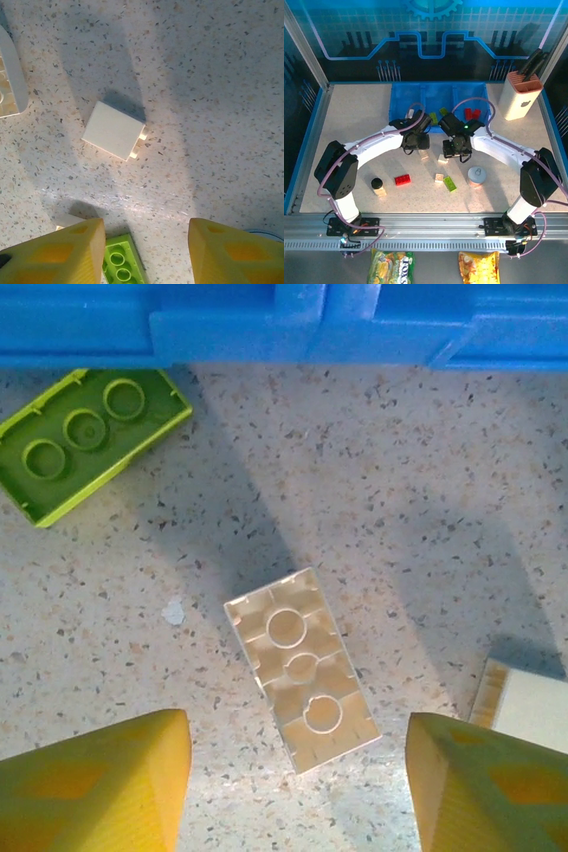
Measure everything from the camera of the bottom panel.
the long cream brick at pixel (301, 668) depth estimate: 0.153 metres
the spot at (480, 391) depth: 0.175 metres
the spot at (138, 569) camera range: 0.165 metres
the spot at (148, 643) z-depth: 0.168 metres
the spot at (484, 756) distance from viewpoint: 0.070 metres
farther target (the spot at (471, 394), the spot at (422, 728)): The spot at (471, 394)
camera range to the spot at (496, 378): 0.175 metres
